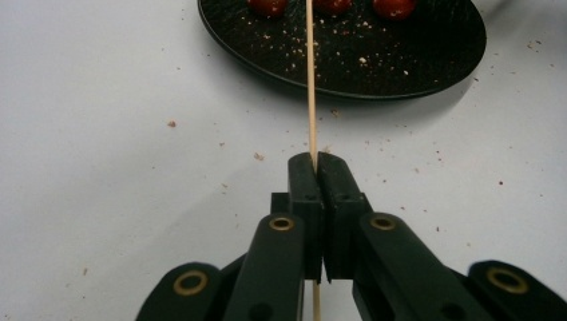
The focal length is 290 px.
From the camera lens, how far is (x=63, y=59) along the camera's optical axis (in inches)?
7.42

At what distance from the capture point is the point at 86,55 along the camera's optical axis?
192mm

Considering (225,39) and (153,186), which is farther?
(225,39)

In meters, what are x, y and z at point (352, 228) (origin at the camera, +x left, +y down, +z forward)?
(-0.018, 0.018, 0.075)

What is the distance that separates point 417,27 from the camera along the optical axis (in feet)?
0.723

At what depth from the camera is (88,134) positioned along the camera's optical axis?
15.9cm

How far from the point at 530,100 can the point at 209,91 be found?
0.220 metres

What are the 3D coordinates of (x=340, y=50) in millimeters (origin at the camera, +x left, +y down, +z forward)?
(-40, -76, 200)

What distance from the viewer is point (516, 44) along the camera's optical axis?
0.238 meters

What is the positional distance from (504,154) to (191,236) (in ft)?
0.603

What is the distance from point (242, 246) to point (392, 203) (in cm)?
7.9

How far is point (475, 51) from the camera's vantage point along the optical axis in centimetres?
19.2

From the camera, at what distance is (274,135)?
0.167 meters

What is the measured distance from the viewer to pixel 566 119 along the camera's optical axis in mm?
193

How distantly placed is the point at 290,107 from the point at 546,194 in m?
0.152

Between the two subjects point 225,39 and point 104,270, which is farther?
point 225,39

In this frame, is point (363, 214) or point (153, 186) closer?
point (363, 214)
